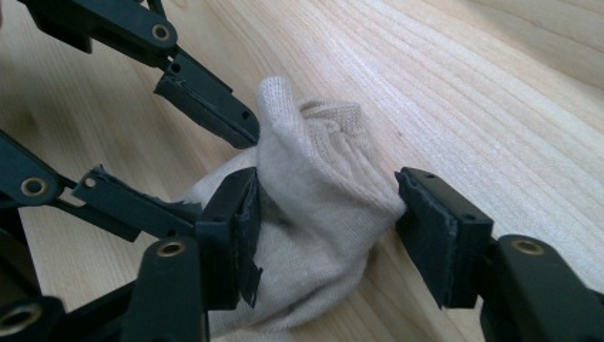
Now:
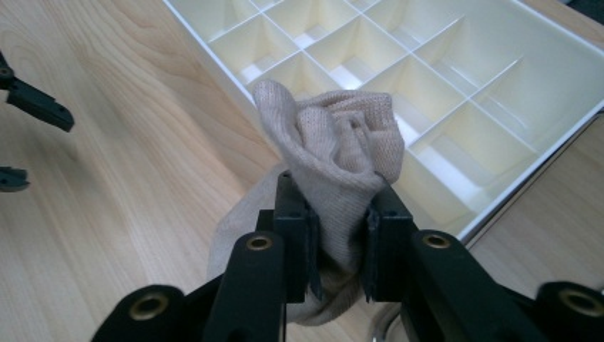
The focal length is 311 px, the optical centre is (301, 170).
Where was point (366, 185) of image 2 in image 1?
moved
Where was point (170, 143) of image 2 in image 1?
out of view
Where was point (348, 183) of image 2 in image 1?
moved
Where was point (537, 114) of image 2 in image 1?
out of view
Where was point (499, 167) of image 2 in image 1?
out of view
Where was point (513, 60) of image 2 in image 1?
out of view
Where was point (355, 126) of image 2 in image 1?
moved
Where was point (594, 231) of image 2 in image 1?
out of view
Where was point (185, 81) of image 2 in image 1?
out of view
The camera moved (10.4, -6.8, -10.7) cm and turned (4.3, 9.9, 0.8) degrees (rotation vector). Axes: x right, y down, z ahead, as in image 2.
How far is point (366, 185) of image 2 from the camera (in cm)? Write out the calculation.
Match in image 1: it moved, so can't triangulate
Depth by eye ≈ 7.8 cm
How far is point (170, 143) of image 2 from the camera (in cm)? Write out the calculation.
Match in image 1: out of view, so can't triangulate
Depth by eye ≈ 27.5 cm
